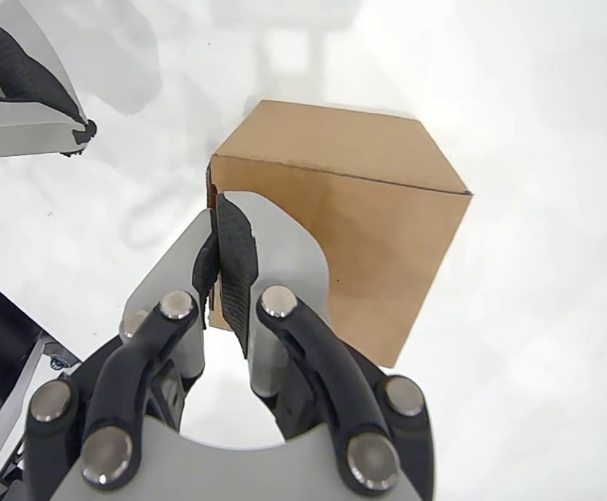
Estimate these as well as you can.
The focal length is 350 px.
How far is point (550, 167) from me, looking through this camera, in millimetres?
186 millimetres.

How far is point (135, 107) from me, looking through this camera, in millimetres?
186 millimetres.

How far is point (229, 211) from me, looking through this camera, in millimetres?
101 millimetres.

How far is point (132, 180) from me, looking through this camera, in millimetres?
214 millimetres.

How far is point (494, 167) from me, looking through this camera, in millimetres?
189 millimetres.

